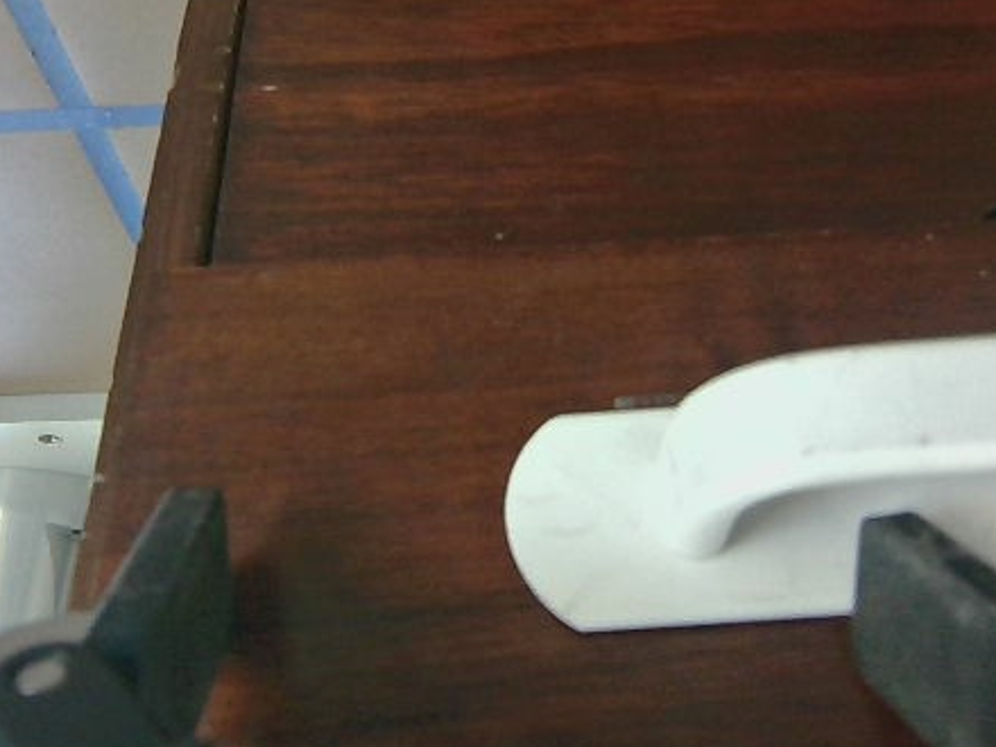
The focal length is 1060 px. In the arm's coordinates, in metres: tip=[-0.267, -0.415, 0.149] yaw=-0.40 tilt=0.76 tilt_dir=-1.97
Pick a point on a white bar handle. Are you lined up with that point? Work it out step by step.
White bar handle: at (902, 415)
Where the gripper would land, going straight down: (542, 488)
Error right in the picture ≈ 0.041 m
Error up in the picture ≈ 0.036 m
Picture right, in the arm's axes = (cos(yaw), sin(yaw)) = (cos(-0.40), sin(-0.40)) = (0.921, -0.389)
Picture up, in the arm's axes = (-sin(yaw), cos(yaw)) = (0.389, 0.921)
Move = error right × picture right + error up × picture up = 0.041 × (0.921, -0.389) + 0.036 × (0.389, 0.921) = (0.052, 0.017) m
New position = tip + move = (-0.267, -0.415) + (0.052, 0.017) = (-0.215, -0.398) m
Length of the move = √(0.052² + 0.017²) = 0.055 m
Lined up (within 0.02 m)? 0.055 ≥ 0.02, so no
